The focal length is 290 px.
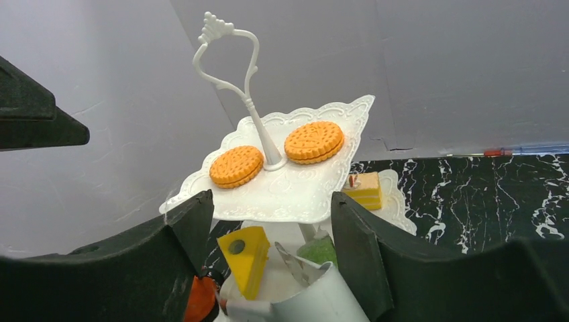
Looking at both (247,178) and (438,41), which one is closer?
(247,178)

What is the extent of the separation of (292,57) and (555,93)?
17.72 inches

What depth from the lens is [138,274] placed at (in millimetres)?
73

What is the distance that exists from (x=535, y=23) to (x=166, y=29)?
0.652 meters

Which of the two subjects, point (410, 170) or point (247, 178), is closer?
point (247, 178)

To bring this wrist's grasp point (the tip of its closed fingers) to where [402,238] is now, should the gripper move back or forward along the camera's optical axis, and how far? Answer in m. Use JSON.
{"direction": "back", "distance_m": 0.065}

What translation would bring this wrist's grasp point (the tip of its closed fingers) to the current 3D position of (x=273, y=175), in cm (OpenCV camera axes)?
(-0.1, -0.9, 7.8)

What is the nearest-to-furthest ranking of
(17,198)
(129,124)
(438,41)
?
1. (17,198)
2. (438,41)
3. (129,124)

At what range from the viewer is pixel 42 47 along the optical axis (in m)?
0.433

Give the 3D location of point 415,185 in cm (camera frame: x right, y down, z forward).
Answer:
(23.6, 3.9, 52.6)

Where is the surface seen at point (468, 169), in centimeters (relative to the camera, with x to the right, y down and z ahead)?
(32.5, 1.0, 51.2)

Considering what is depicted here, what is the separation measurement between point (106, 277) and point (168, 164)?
0.586m

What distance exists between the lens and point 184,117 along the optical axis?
648mm

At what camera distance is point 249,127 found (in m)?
0.309

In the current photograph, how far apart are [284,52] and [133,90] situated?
0.308 meters

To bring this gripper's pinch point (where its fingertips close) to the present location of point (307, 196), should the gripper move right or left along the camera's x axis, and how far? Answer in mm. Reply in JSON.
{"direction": "right", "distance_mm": 22}

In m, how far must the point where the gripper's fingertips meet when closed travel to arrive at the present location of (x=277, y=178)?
0.072

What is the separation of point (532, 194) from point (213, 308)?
0.512 m

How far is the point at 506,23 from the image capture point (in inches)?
16.98

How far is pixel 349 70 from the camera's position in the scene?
577 mm

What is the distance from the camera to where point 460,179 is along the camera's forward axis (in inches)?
19.63

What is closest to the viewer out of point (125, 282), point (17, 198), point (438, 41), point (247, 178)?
point (125, 282)

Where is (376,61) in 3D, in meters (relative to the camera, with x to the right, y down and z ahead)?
(0.173, -0.193, 0.545)

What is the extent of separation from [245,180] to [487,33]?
1.516ft

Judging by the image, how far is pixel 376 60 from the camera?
544 mm

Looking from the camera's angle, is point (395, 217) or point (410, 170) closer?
point (395, 217)

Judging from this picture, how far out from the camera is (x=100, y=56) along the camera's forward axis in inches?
19.75
